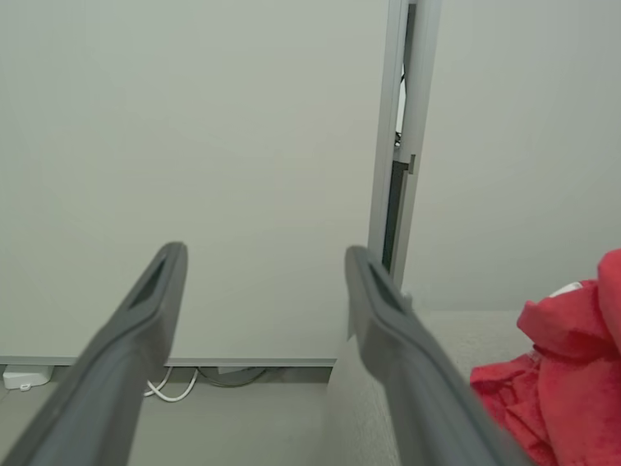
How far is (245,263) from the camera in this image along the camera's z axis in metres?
0.746

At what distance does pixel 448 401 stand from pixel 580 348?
0.859 ft

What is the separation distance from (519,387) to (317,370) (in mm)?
646

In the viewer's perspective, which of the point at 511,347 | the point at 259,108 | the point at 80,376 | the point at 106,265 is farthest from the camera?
the point at 106,265

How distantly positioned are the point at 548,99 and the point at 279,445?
29.55 inches

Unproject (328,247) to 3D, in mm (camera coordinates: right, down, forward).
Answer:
(30, 28, 750)

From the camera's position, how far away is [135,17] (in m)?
0.590

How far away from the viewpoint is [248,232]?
72.6cm

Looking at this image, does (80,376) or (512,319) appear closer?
(80,376)

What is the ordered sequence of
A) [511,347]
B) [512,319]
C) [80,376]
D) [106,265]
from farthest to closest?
[106,265]
[512,319]
[511,347]
[80,376]

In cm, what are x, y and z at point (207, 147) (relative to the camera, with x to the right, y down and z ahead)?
(-17.6, -14.5, 66.7)

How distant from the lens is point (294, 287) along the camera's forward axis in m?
0.772

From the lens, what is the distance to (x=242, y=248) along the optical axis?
736 mm

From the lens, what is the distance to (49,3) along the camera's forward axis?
570 mm

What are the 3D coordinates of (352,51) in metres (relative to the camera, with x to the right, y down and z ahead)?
(0.064, -0.284, 0.637)

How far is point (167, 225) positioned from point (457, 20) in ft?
1.910

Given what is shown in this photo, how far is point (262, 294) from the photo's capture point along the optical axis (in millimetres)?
772

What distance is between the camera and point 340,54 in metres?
0.637

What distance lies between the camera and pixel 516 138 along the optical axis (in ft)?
2.314

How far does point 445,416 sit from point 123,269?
0.765 meters

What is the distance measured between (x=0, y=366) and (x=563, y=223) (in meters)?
1.223

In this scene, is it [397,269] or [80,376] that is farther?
[397,269]
